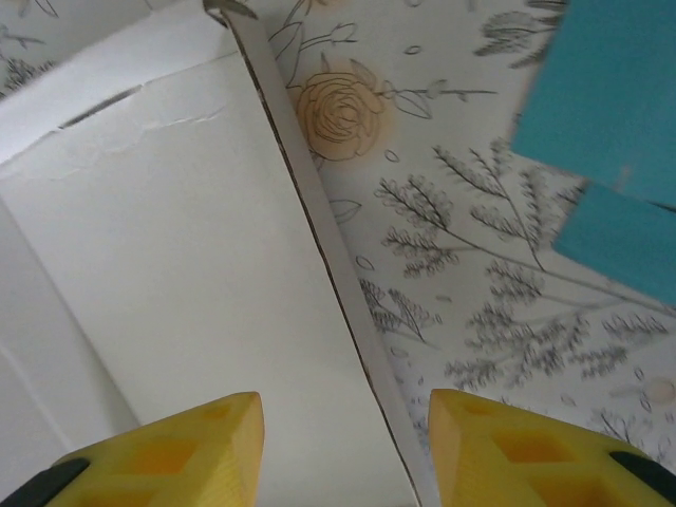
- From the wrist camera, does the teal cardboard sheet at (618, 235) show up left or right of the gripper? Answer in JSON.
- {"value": "right"}
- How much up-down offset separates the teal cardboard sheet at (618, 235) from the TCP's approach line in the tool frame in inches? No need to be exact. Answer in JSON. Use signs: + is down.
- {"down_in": -1}
